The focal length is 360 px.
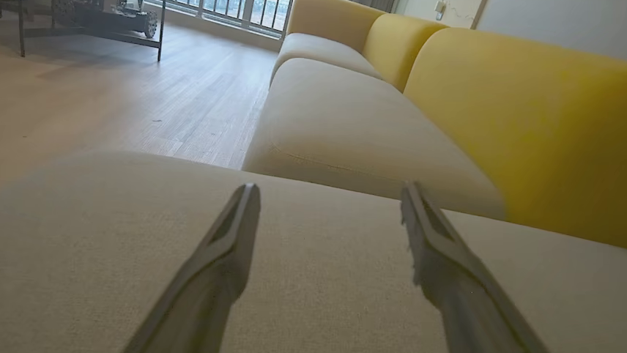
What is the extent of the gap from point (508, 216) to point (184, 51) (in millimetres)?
2535

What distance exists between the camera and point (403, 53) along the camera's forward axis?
5.989ft

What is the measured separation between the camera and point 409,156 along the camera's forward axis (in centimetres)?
78.4

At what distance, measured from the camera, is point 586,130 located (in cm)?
68.7

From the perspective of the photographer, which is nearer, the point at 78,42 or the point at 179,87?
the point at 179,87

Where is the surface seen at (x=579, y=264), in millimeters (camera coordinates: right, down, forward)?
(373, 124, 485)

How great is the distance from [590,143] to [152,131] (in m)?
1.373

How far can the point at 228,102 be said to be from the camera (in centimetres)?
191.0

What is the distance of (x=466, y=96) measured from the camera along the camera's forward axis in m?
1.132

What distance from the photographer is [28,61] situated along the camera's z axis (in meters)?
1.668

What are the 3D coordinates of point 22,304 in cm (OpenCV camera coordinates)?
(-20.1, 8.8, 25.1)

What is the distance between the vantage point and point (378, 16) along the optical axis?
269.8cm

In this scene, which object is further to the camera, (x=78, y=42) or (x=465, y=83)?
(x=78, y=42)

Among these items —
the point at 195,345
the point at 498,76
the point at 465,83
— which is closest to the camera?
the point at 195,345

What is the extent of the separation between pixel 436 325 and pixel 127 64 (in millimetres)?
2202

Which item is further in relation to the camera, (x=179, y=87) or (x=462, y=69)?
(x=179, y=87)

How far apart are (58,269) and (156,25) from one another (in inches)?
116.00

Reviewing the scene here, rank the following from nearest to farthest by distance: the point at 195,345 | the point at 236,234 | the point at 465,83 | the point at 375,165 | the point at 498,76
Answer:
the point at 195,345 < the point at 236,234 < the point at 375,165 < the point at 498,76 < the point at 465,83

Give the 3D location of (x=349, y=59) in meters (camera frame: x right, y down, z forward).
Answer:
(0.203, -0.662, 1.996)

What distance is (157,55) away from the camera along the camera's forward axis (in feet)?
7.785

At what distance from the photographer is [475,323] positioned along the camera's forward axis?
64 mm

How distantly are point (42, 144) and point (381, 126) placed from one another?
1.031m

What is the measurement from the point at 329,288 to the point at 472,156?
0.834m
